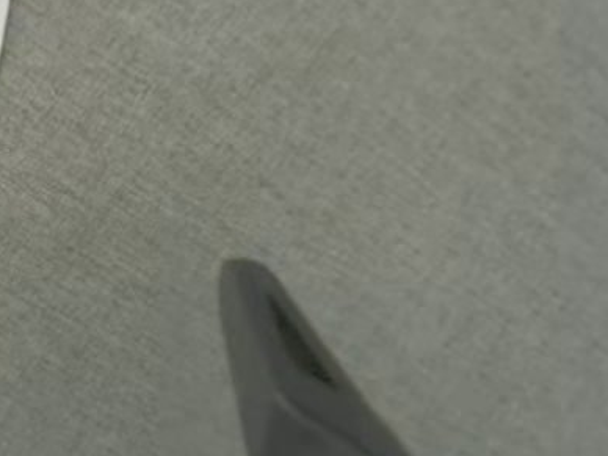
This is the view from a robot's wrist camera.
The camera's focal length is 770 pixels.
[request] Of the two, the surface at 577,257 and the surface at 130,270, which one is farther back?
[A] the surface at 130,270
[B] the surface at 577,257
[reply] B
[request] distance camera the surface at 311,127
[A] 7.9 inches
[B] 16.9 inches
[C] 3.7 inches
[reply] A
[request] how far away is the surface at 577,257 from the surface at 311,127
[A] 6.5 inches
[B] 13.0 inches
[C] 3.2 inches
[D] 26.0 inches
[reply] C
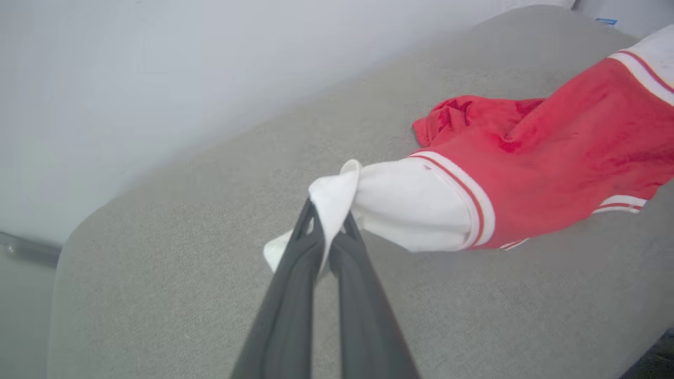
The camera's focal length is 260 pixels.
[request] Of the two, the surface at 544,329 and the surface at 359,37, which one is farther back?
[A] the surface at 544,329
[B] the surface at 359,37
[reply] B
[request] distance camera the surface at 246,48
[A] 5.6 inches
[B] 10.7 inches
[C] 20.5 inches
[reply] C
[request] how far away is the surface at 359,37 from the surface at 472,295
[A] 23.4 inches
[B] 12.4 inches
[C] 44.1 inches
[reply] A
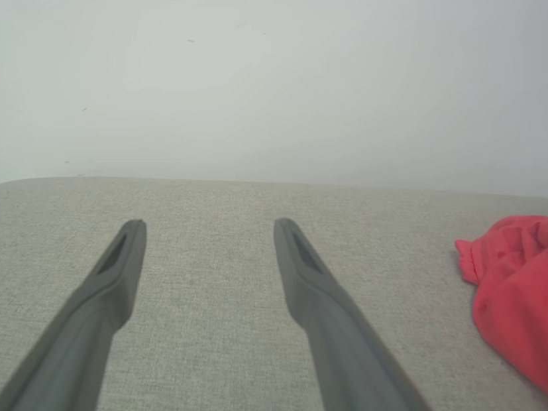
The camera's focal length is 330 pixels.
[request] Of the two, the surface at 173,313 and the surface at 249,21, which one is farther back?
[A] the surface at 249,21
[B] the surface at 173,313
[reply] A
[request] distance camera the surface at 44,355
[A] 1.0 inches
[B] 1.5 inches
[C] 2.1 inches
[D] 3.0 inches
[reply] C
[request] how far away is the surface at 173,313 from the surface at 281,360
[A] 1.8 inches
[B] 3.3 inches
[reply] B
